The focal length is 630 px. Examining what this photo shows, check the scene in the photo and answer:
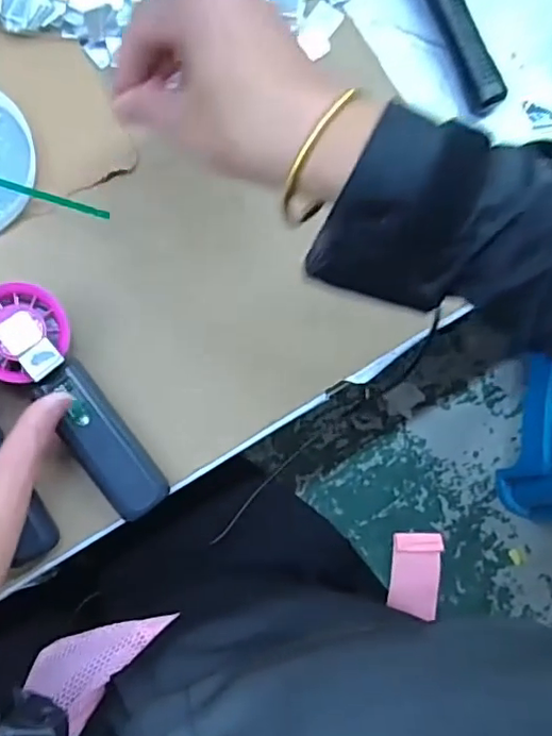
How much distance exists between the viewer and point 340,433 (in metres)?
1.195

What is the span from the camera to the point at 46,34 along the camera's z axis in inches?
16.89

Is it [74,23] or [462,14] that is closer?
[74,23]

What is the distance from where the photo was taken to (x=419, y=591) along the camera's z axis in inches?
16.38

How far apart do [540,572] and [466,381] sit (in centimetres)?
38.3

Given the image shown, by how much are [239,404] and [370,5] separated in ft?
0.980

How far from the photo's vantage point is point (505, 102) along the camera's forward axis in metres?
0.504

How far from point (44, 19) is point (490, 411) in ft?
3.436

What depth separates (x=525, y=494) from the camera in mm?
1218

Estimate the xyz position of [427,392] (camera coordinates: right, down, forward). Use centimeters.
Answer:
(27.8, 5.9, 125.3)

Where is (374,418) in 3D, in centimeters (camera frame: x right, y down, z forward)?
(17.8, 10.5, 121.7)

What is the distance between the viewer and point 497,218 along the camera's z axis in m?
0.273

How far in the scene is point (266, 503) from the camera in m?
0.572

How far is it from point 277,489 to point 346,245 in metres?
0.334

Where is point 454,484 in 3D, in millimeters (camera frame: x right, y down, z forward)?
(326, 229, 1219)

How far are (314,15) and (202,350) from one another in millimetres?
241

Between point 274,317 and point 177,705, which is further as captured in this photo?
point 274,317

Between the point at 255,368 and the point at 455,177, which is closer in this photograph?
the point at 455,177

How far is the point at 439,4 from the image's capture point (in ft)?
1.595

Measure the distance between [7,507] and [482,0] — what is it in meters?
0.486

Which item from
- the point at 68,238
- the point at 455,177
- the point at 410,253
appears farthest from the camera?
the point at 68,238

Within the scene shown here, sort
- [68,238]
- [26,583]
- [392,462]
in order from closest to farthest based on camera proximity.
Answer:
[26,583]
[68,238]
[392,462]

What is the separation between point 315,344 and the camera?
47.8 cm
